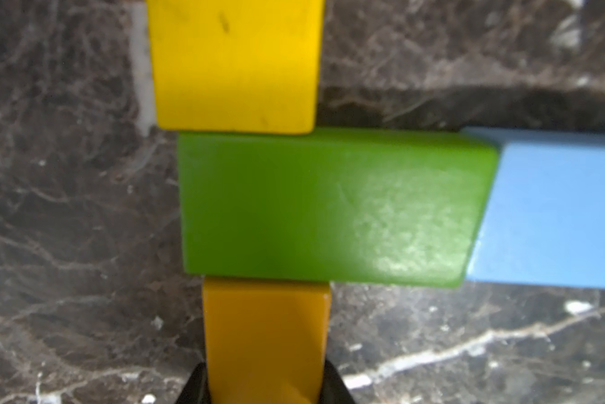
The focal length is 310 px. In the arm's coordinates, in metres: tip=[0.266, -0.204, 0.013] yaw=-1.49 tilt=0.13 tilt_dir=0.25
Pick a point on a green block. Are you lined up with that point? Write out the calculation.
Green block: at (361, 205)
Spot straight below the gripper: (259, 373)
Offset right in the picture: about 0.020 m
Offset up in the picture: about 0.059 m
Picture right, in the arm's axes = (cos(yaw), sin(yaw)) = (cos(-1.49), sin(-1.49)) = (0.081, -0.997)
Picture up, in the arm's axes = (-sin(yaw), cos(yaw)) = (0.997, 0.081)
Move = offset right * picture right + offset up * picture up = 0.020 * (0.081, -0.997) + 0.059 * (0.997, 0.081) = (0.060, -0.015) m
New position = tip + move = (0.266, -0.204) + (0.060, -0.015) = (0.326, -0.219) m
Length of the move = sqrt(0.060^2 + (-0.015)^2) = 0.062 m
Lined up (within 0.02 m)? 0.062 >= 0.02, so no
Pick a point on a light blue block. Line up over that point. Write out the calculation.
Light blue block: at (594, 209)
Spot straight below the gripper: (259, 373)
Offset right in the picture: about 0.065 m
Offset up in the picture: about 0.058 m
Picture right, in the arm's axes = (cos(yaw), sin(yaw)) = (cos(-1.49), sin(-1.49)) = (0.081, -0.997)
Picture up, in the arm's axes = (-sin(yaw), cos(yaw)) = (0.997, 0.081)
Move = offset right * picture right + offset up * picture up = 0.065 * (0.081, -0.997) + 0.058 * (0.997, 0.081) = (0.063, -0.060) m
New position = tip + move = (0.266, -0.204) + (0.063, -0.060) = (0.329, -0.264) m
Length of the move = sqrt(0.063^2 + (-0.060)^2) = 0.087 m
Lined up before moving (within 0.02 m)? 0.087 >= 0.02, so no
